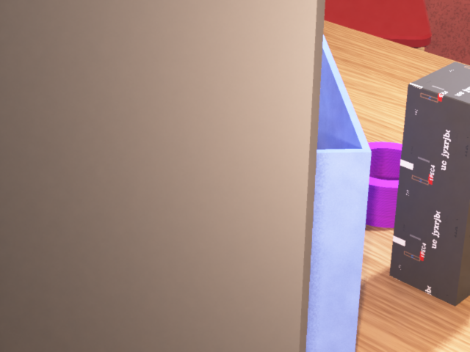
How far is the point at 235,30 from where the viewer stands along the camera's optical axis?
0.450 m

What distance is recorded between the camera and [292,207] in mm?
474

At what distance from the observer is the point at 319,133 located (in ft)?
3.188

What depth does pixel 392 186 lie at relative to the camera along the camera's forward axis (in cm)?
106.9

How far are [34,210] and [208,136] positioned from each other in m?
0.131

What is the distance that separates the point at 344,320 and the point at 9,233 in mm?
331

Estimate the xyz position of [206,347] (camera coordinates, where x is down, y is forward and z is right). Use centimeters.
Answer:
(8.9, 53.9, -1.5)

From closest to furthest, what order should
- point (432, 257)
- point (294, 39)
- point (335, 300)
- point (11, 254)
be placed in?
point (294, 39) < point (11, 254) < point (335, 300) < point (432, 257)

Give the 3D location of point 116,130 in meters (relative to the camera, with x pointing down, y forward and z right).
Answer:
(-0.022, 0.509, -0.058)

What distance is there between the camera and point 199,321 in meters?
0.534

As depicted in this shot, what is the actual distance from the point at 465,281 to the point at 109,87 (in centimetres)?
55.5

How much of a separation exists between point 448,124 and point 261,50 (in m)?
0.483

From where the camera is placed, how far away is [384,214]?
1082mm

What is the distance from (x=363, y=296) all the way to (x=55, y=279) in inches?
18.08

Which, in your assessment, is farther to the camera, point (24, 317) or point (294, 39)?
point (24, 317)

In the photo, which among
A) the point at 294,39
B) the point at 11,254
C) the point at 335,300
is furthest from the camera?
the point at 335,300

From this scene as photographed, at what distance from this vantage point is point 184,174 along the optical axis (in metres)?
0.498

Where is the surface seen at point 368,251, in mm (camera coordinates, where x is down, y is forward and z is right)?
(76, 1047, 134)

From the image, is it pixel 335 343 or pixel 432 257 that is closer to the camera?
pixel 335 343

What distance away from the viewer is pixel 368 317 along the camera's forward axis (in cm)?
94.8

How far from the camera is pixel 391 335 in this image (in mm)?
923

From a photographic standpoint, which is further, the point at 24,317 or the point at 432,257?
the point at 432,257

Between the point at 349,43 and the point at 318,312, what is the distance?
0.823 m
